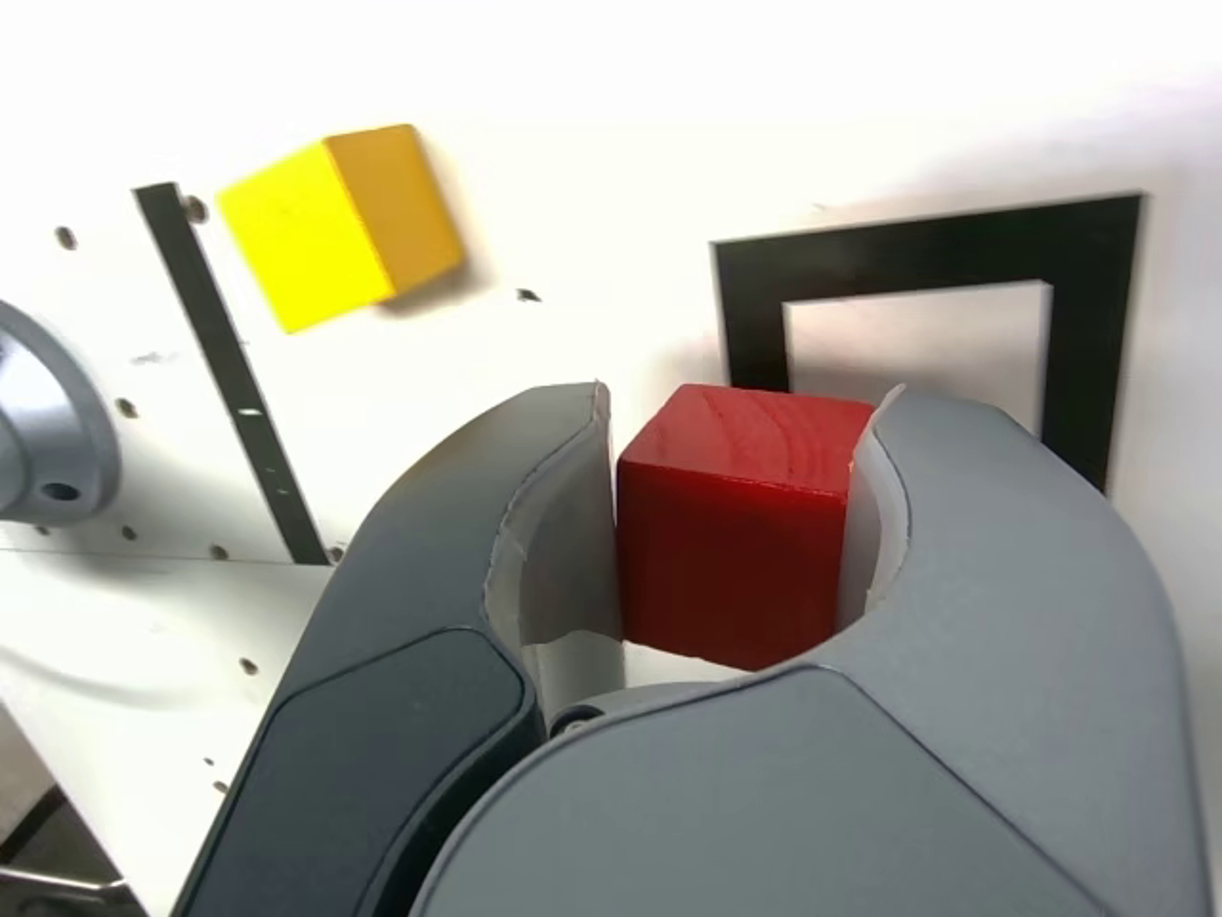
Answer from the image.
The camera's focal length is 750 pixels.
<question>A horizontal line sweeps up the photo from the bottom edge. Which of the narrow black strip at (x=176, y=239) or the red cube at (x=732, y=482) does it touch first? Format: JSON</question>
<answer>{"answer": "the red cube"}</answer>
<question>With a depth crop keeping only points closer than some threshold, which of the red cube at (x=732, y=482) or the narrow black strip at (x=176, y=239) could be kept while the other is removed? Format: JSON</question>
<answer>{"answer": "the red cube"}</answer>
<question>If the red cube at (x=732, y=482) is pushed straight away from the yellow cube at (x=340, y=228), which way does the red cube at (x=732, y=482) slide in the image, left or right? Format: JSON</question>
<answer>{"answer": "right"}</answer>
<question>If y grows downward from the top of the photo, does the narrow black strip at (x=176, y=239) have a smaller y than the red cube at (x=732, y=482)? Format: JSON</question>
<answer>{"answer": "yes"}</answer>
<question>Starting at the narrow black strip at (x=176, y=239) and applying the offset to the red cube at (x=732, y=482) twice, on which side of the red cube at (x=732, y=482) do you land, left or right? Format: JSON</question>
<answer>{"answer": "right"}</answer>
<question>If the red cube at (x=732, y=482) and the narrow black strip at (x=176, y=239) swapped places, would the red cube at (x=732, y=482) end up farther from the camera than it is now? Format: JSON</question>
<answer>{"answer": "yes"}</answer>
